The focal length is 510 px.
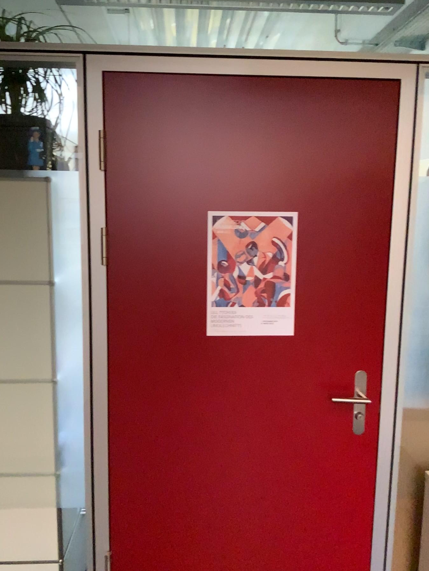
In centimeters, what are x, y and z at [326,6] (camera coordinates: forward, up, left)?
(254, 142, -57)

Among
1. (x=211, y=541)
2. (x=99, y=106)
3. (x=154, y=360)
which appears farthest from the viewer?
(x=211, y=541)

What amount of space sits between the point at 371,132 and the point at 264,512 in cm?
137

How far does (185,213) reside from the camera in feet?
5.38

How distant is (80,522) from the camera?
190 centimetres

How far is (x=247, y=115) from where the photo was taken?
63.1 inches

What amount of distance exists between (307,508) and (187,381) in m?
0.64

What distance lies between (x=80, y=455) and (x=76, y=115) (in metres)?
1.18

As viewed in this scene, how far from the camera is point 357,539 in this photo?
73.2 inches

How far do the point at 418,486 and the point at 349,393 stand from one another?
0.52 m

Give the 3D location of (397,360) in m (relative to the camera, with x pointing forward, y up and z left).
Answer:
(1.86, -0.28, -0.67)

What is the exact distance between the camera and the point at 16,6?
2.56m

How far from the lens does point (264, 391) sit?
5.75 feet

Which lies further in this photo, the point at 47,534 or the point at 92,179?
the point at 47,534

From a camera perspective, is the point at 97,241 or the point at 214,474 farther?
the point at 214,474

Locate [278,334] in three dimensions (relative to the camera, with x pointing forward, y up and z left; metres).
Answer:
(1.73, -0.17, -0.22)

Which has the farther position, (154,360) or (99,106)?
(154,360)

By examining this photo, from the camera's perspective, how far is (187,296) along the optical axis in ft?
5.53

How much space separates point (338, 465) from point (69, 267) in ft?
3.83

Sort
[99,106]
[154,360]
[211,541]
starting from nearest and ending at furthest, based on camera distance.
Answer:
[99,106]
[154,360]
[211,541]

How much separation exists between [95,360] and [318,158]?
3.27ft

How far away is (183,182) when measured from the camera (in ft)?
5.32

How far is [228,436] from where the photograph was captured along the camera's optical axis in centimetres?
177
